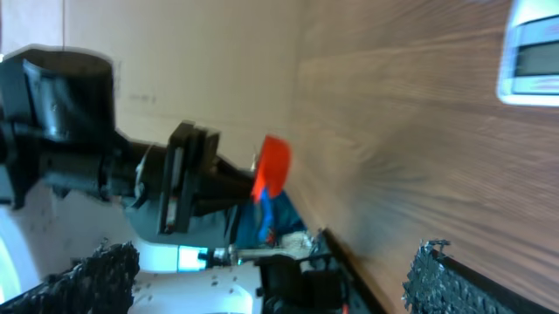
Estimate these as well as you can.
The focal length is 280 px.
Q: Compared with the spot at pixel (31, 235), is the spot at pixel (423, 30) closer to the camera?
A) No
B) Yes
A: A
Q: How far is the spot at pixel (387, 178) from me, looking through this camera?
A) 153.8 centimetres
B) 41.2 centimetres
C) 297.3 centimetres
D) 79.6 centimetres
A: B
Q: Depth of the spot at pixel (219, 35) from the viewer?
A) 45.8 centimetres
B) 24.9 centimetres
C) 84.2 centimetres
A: C
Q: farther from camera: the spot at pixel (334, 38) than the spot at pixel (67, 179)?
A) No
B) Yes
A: B
